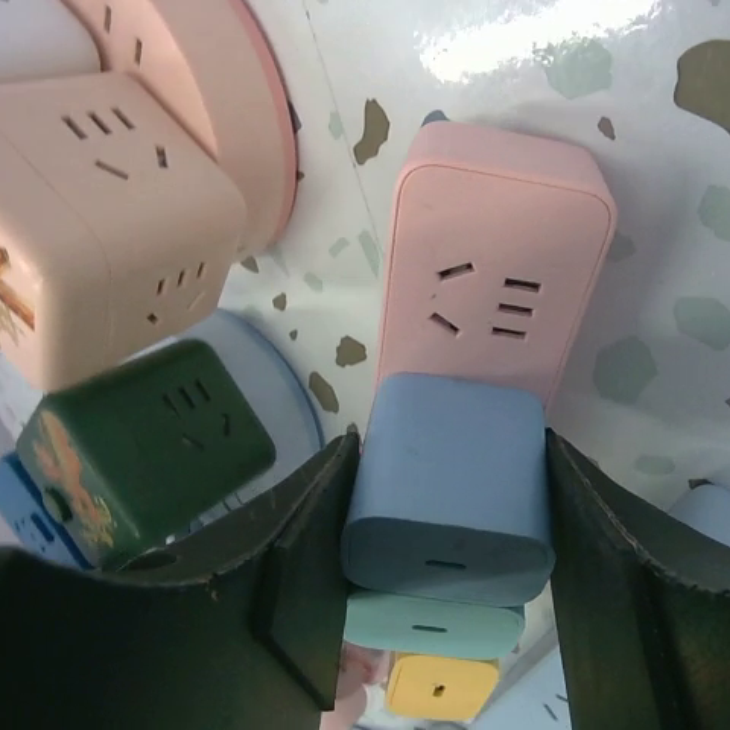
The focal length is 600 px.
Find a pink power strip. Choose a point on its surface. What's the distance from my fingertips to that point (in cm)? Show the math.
Where the fingertips would meet: at (450, 446), depth ≈ 14.9 cm
Pink power strip: at (502, 231), depth ≈ 11.5 cm
Forward = object depth − fingertip depth = 11.5 − 14.9 = -3.4 cm
Right of the fingertips ≈ 1.0 cm
Down from the fingertips ≈ -4.5 cm
Total distance = √(forward² + right² + down²) = √((-3.4)² + 1.0² + (-4.5)²) = 5.7 cm
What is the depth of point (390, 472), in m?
0.12
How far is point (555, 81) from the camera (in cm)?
13.0
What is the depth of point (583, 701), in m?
0.10
